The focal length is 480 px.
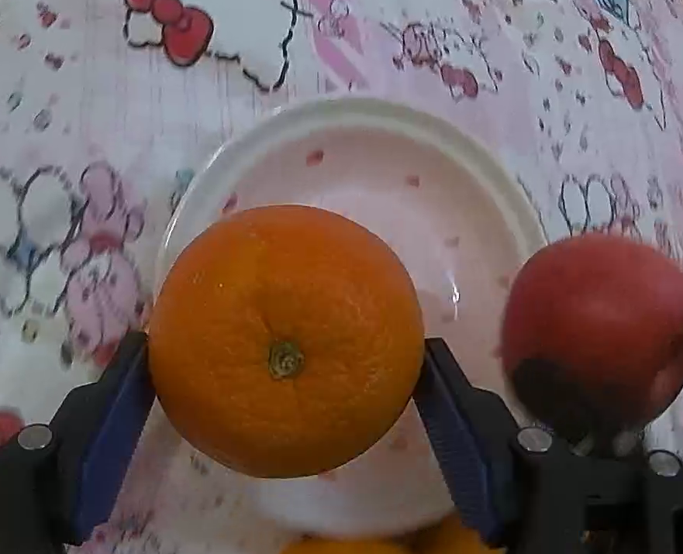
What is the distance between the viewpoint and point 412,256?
0.240 meters

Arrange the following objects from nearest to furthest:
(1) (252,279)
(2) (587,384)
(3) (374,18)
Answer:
(1) (252,279) < (2) (587,384) < (3) (374,18)

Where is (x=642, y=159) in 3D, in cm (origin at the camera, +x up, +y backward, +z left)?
(8.2, -30.8, -23.5)

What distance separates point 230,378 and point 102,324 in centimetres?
11.2

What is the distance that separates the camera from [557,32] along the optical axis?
29.5 centimetres

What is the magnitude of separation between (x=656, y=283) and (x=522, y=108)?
0.573ft

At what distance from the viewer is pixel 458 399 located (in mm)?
91

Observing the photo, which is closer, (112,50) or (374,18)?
(112,50)

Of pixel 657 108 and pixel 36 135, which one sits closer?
pixel 36 135

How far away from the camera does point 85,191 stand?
0.177 metres

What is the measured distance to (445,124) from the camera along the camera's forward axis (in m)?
0.230

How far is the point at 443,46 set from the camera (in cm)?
25.8

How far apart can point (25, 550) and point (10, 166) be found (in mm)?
176

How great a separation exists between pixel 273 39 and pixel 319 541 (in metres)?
0.237

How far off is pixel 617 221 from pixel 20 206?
35.5cm

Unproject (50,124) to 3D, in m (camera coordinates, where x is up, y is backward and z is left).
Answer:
(0.065, -0.172, 0.126)

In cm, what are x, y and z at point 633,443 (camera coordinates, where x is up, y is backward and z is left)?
(-5.1, -11.6, -8.7)

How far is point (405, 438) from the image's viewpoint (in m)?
0.224

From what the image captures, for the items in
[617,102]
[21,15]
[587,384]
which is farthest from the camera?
[617,102]

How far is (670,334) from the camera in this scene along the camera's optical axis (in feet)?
0.439

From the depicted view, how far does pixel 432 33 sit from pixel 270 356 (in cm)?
24.0

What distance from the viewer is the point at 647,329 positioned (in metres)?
0.135

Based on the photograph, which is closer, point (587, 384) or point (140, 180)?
point (587, 384)
